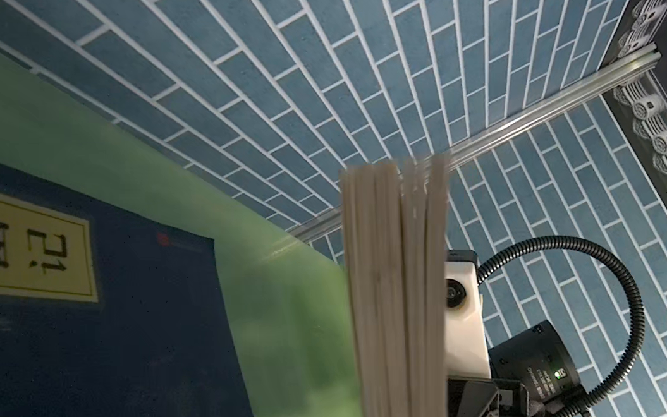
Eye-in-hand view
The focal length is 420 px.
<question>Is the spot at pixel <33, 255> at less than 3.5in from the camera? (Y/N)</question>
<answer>N.</answer>
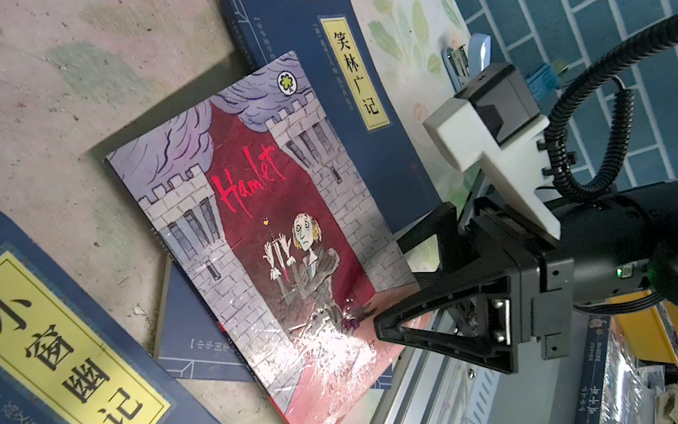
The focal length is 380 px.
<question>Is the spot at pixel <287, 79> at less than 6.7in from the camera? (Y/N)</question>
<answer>N.</answer>
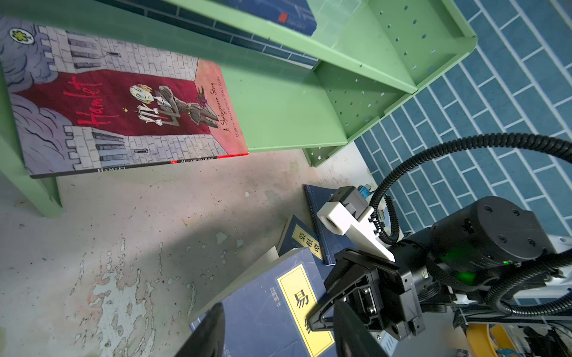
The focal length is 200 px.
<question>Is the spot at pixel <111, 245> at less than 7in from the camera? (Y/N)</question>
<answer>N.</answer>
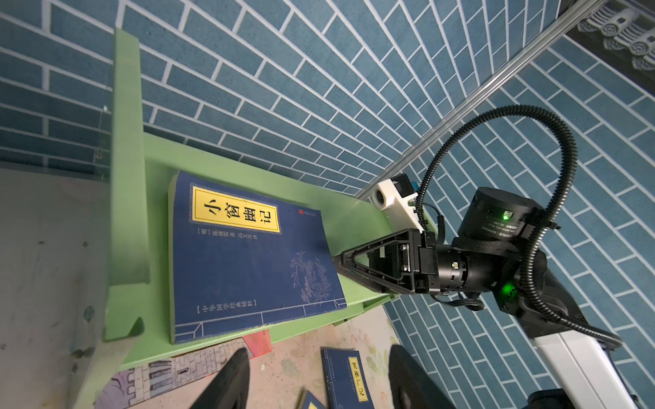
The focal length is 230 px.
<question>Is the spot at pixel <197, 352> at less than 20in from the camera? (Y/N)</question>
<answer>Y.</answer>
